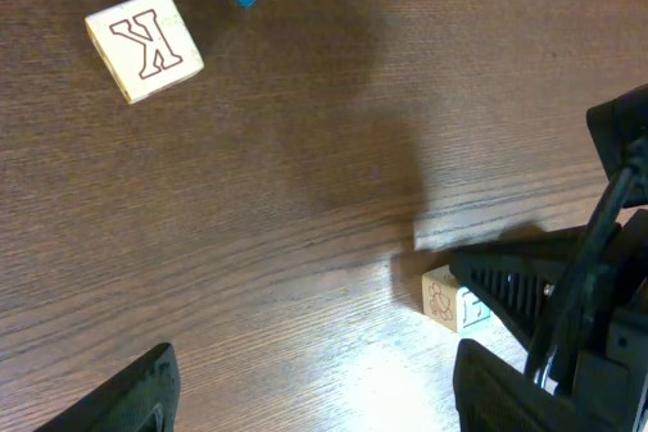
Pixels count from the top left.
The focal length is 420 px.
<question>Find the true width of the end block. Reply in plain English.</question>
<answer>My estimate is 3.9 centimeters.</answer>
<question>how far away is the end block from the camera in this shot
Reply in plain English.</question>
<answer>24.5 centimeters, roughly.</answer>
